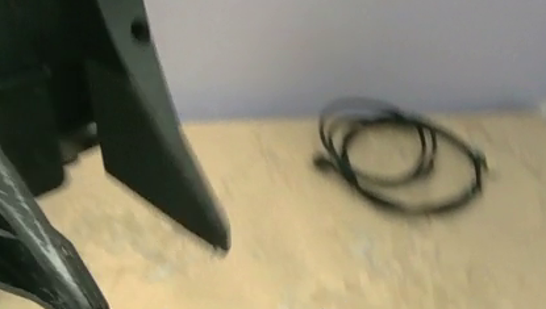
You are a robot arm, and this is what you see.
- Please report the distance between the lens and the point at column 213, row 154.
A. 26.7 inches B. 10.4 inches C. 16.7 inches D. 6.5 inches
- A
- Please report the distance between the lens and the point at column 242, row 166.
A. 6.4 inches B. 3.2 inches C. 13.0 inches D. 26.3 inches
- D
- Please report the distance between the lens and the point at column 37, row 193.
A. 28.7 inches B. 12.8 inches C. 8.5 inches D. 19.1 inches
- C
